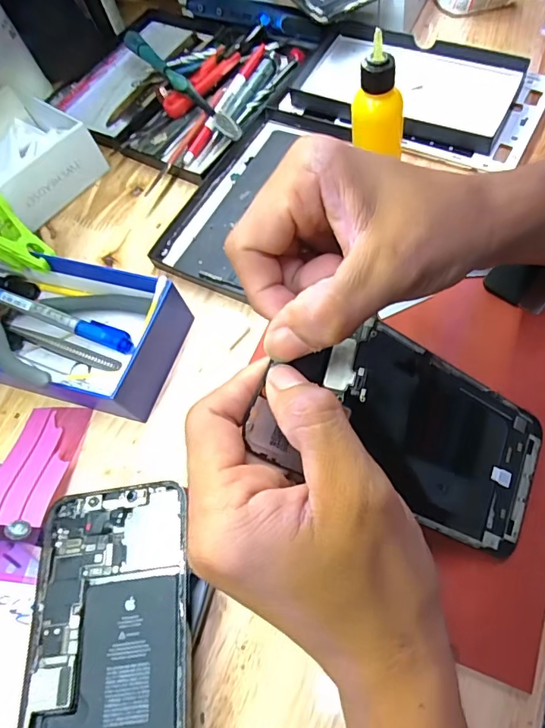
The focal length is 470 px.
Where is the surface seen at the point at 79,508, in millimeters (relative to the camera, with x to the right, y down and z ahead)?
(-103, 78, 270)

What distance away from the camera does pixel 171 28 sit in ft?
1.585

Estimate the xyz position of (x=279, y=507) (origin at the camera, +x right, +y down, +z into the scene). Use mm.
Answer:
(3, 46, 151)

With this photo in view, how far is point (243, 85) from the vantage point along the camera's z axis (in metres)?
0.408

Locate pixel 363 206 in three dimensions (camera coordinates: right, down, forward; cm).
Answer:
(3.5, -5.9, 17.1)

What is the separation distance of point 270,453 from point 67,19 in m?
0.479

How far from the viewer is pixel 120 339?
32.5 centimetres

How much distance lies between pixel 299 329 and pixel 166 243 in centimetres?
22.2

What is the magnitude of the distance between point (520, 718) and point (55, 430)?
29.5 centimetres

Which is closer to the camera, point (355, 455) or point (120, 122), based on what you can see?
point (355, 455)

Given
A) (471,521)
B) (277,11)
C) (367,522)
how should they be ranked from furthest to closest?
(277,11)
(471,521)
(367,522)

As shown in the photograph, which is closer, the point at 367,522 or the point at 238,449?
the point at 367,522

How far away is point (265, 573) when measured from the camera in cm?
14.5

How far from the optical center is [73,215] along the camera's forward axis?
40.0cm

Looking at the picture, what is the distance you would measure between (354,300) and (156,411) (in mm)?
186

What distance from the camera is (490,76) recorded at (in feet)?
1.243

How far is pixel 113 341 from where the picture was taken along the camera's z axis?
0.326 meters

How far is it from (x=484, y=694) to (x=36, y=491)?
10.20 inches

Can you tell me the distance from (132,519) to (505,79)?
44.0cm

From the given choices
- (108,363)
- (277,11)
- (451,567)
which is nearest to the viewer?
(451,567)

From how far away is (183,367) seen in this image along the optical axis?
321 mm

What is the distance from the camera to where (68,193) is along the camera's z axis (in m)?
0.399

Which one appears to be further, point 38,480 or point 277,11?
point 277,11
